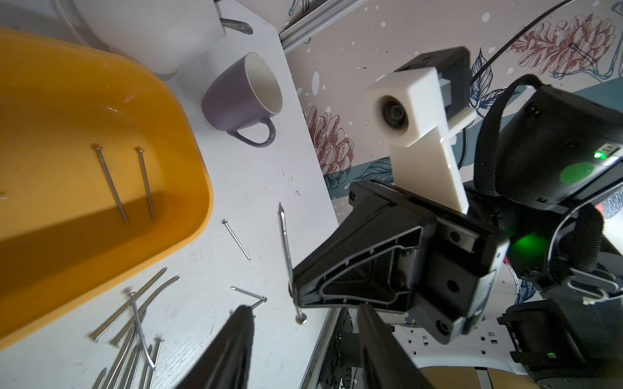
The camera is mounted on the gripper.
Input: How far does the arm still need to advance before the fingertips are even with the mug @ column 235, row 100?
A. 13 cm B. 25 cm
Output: B
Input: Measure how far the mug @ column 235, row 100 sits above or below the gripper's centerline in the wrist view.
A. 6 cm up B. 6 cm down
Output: A
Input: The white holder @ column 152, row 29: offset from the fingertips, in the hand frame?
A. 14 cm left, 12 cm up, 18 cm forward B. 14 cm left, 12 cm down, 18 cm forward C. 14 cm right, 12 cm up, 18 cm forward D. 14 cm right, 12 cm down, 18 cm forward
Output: A
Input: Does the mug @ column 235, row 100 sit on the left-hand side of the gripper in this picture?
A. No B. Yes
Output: B
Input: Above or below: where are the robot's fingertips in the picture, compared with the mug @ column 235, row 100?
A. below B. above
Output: A
